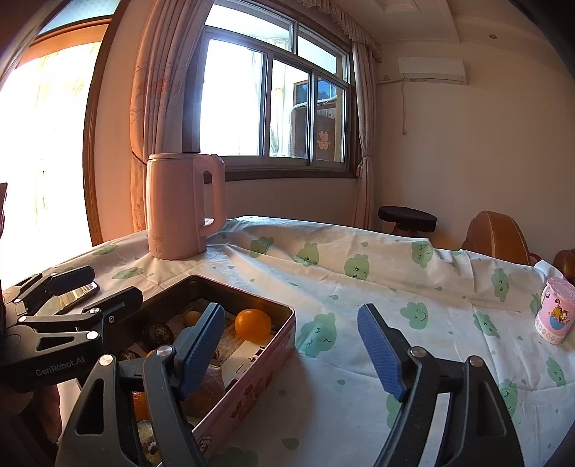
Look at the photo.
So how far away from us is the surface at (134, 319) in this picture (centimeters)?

18.7 centimeters

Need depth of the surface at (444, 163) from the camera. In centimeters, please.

177.8 centimeters

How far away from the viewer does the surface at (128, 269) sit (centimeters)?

34.7 centimeters

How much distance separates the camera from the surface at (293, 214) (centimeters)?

170.7 centimeters

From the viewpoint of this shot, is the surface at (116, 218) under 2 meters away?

yes

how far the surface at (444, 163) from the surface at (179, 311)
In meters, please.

2.520 meters

